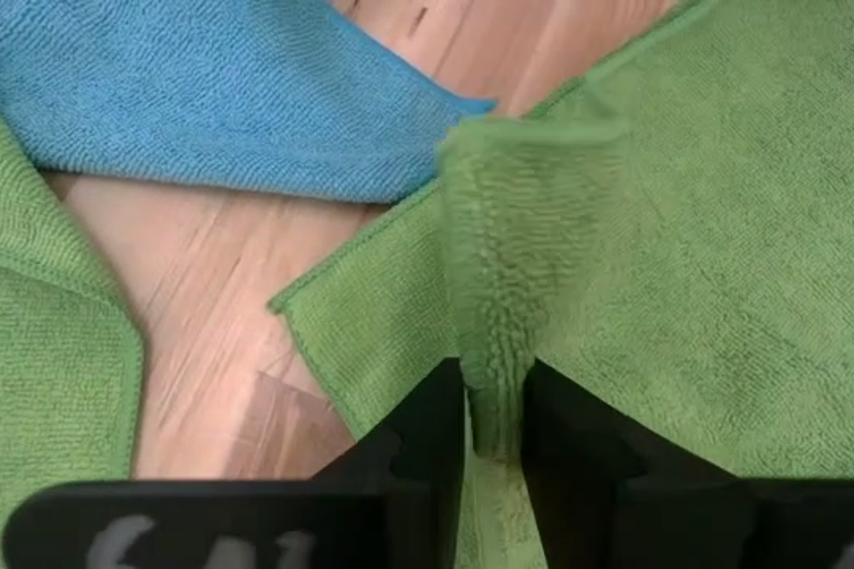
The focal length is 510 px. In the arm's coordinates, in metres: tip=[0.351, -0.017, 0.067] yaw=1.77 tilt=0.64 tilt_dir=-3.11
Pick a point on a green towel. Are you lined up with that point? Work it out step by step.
Green towel: pixel (34, 342)
Spot straight below the gripper: (442, 401)
Gap right in the picture ≈ -0.134 m
Gap up in the picture ≈ 0.018 m
Picture right, in the arm's axes = (cos(yaw), sin(yaw)) = (cos(1.77), sin(1.77)) = (-0.198, 0.980)
Picture up, in the arm's axes = (-sin(yaw), cos(yaw)) = (-0.980, -0.198)
Move = gap right × picture right + gap up × picture up = -0.134 × (-0.198, 0.980) + 0.018 × (-0.980, -0.198) = (0.009, -0.135) m
New position = tip + move = (0.351, -0.017) + (0.009, -0.135) = (0.360, -0.152) m
Length of the move = √(0.009² + (-0.135)²) = 0.135 m
Lined up (within 0.02 m)? 0.135 ≥ 0.02, so no
